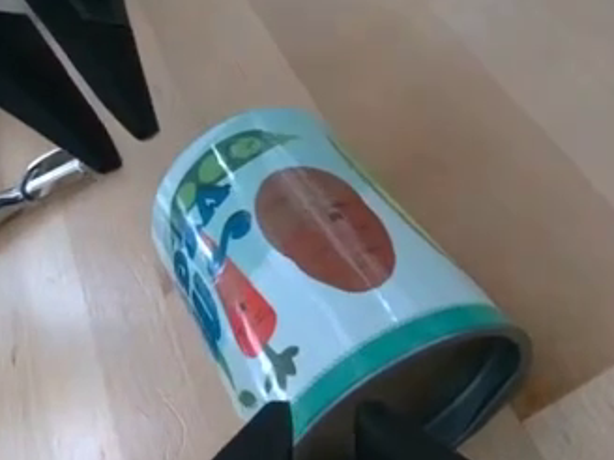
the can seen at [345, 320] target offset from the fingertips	right 0.2 cm, up 1.6 cm and forward 1.1 cm
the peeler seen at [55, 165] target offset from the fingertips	left 12.3 cm, up 2.2 cm and forward 22.0 cm
